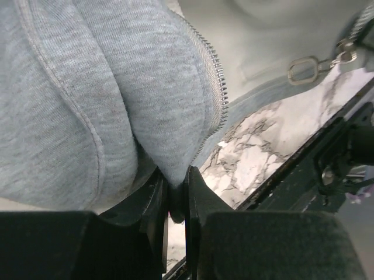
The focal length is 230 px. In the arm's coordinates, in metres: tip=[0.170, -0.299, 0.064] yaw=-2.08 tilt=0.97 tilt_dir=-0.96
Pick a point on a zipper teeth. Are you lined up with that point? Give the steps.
Zipper teeth: pixel (222, 88)
Spot straight below the gripper: (146, 162)
Offset right in the image ≈ 0.000 m
Offset up in the image ≈ 0.047 m
Image right, in the arm's axes = (cos(yaw), sin(yaw)) = (cos(-2.08), sin(-2.08)) = (-0.487, -0.873)
Image up, in the arm's axes = (-sin(yaw), cos(yaw)) = (0.873, -0.487)
Move = offset right * image right + offset up * image up = 0.000 * (-0.487, -0.873) + 0.047 * (0.873, -0.487) = (0.041, -0.023) m
New position = tip + move = (0.170, -0.299) + (0.041, -0.023) = (0.211, -0.322) m
Distance to move = sqrt(0.041^2 + (-0.023)^2) = 0.047 m
Lined up (within 0.02 m)? 0.047 >= 0.02, so no
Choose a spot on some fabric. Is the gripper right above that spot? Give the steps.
Fabric: pixel (123, 99)
Spot straight below the gripper: (146, 162)
Offset right in the image ≈ -0.046 m
Offset up in the image ≈ 0.039 m
Image right, in the arm's axes = (cos(yaw), sin(yaw)) = (cos(-2.08), sin(-2.08)) = (-0.487, -0.873)
Image up, in the arm's axes = (-sin(yaw), cos(yaw)) = (0.873, -0.487)
Move = offset right * image right + offset up * image up = -0.046 * (-0.487, -0.873) + 0.039 * (0.873, -0.487) = (0.056, 0.021) m
New position = tip + move = (0.170, -0.299) + (0.056, 0.021) = (0.226, -0.278) m
Distance to move = sqrt(0.056^2 + 0.021^2) = 0.060 m
Lined up (within 0.02 m)? 0.060 >= 0.02, so no
